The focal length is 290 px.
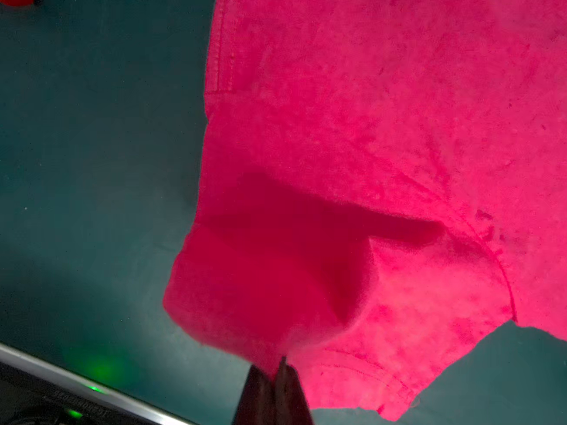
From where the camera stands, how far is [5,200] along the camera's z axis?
0.158 meters

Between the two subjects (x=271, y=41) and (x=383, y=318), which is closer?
(x=271, y=41)

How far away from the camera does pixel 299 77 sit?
15.4 centimetres

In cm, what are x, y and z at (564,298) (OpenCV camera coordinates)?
(16.8, 4.8, 17.9)

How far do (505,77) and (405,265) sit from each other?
10.8cm

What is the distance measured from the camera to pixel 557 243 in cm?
17.4

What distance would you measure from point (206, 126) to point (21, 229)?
119 millimetres

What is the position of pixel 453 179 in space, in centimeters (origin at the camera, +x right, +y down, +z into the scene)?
(9.4, -1.7, 16.6)

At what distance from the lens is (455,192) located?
0.548ft

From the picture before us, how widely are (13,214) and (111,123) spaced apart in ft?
0.245

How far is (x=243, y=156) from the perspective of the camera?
0.160 meters

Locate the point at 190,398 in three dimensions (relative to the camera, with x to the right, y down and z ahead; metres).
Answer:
(-0.060, 0.111, 0.182)

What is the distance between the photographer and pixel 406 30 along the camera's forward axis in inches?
6.07

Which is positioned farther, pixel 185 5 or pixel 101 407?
pixel 101 407

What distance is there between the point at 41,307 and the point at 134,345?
0.058 metres

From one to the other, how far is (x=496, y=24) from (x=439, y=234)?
105 millimetres

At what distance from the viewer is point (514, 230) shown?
0.561 ft

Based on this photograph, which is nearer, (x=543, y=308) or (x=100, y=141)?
(x=100, y=141)

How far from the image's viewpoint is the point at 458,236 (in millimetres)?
170

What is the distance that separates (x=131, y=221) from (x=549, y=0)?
246 mm

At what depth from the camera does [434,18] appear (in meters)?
0.154
